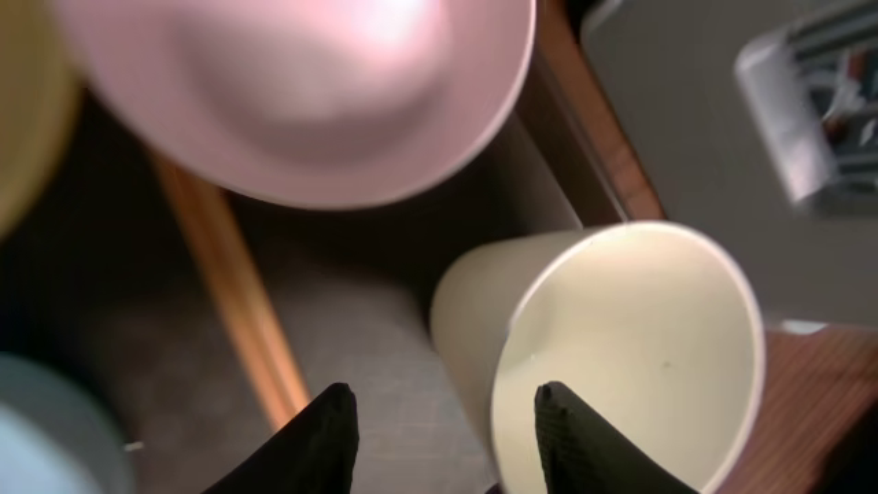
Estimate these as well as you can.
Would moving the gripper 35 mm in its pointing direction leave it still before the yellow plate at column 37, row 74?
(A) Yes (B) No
A
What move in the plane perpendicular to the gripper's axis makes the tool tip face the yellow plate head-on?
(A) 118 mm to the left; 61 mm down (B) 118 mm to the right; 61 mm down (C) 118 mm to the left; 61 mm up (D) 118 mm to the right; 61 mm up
C
